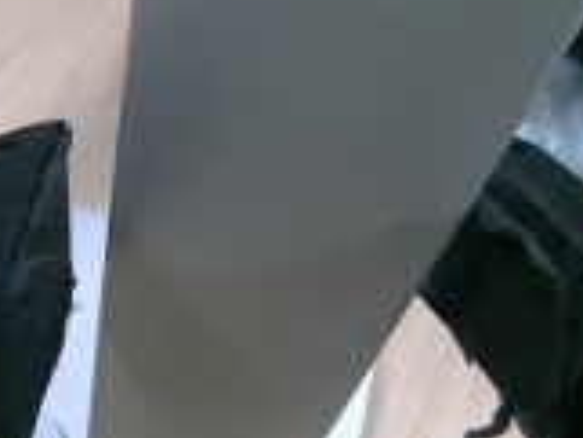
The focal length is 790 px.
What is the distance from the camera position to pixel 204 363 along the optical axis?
0.115 m

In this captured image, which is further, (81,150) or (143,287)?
(81,150)

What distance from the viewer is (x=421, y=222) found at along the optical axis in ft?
0.285

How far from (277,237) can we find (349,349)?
2.1 cm

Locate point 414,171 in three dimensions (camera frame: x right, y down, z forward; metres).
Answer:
(0.012, -0.005, 0.082)

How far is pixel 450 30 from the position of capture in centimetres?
7.0

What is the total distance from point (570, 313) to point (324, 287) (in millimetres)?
27

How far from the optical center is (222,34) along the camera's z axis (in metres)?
0.073

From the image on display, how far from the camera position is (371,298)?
0.315ft

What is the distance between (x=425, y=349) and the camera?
0.283 meters

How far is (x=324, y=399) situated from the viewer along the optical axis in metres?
0.117

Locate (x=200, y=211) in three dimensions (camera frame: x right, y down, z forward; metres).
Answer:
(-0.010, -0.001, 0.089)

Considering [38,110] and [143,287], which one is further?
[38,110]

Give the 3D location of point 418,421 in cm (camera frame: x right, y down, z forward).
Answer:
(3.9, 6.4, 26.4)

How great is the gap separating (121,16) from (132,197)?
0.295m

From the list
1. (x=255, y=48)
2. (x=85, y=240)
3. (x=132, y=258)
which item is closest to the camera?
(x=255, y=48)

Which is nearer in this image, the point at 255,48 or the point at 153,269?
the point at 255,48

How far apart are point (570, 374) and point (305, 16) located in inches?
1.68

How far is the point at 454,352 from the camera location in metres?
0.285

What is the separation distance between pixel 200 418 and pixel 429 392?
155 mm

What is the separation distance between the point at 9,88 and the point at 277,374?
0.802ft

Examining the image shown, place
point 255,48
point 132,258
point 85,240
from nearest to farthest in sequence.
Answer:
point 255,48
point 132,258
point 85,240

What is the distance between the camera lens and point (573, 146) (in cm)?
34.3
